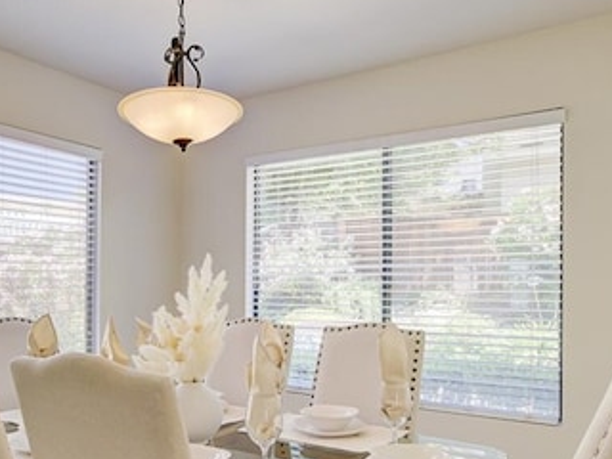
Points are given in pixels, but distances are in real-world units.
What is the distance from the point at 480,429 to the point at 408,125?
5.63 ft

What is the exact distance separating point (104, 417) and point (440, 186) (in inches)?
104

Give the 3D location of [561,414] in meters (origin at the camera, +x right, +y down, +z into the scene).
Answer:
(1.24, 0.92, 2.97)

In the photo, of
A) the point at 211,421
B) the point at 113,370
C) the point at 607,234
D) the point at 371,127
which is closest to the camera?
the point at 113,370

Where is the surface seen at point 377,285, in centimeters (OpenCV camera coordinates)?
(41, 35, 354)

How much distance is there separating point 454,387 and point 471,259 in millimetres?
704

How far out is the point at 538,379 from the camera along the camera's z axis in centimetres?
306

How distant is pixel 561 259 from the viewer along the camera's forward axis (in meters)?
3.06

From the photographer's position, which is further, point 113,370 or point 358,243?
point 358,243

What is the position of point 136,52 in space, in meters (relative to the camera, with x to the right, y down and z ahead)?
(-0.94, -0.96, 3.23)

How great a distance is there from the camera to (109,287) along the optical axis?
3.67 meters

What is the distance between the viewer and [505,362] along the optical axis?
10.3 feet

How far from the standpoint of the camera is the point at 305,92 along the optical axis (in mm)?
3878

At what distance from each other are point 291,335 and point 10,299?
1.62m

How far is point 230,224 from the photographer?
4091 millimetres

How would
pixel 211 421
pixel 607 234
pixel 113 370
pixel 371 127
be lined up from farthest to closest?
pixel 371 127, pixel 607 234, pixel 211 421, pixel 113 370

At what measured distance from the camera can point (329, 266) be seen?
3.73 metres

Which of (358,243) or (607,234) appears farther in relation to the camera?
(358,243)

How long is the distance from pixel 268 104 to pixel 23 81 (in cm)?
154

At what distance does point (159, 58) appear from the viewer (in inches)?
131

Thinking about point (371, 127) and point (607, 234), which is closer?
point (607, 234)

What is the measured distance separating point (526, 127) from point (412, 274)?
37.5 inches

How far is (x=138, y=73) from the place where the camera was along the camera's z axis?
354cm
